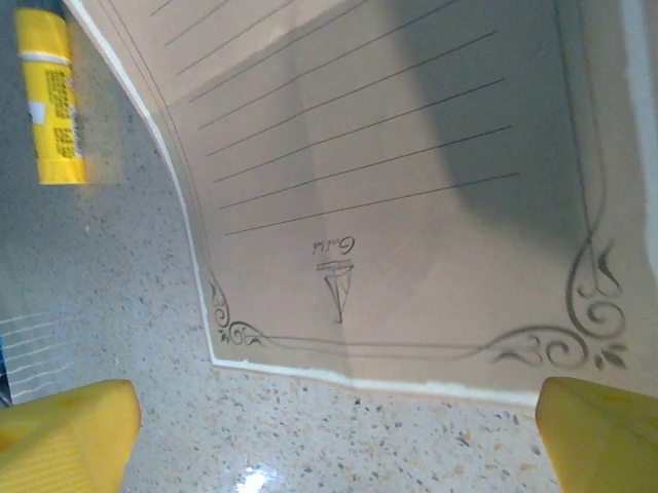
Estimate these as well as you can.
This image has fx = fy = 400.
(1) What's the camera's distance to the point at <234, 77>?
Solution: 6.4 in.
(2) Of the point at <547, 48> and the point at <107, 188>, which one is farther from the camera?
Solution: The point at <107, 188>.
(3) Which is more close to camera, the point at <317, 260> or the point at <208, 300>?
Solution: The point at <317, 260>.
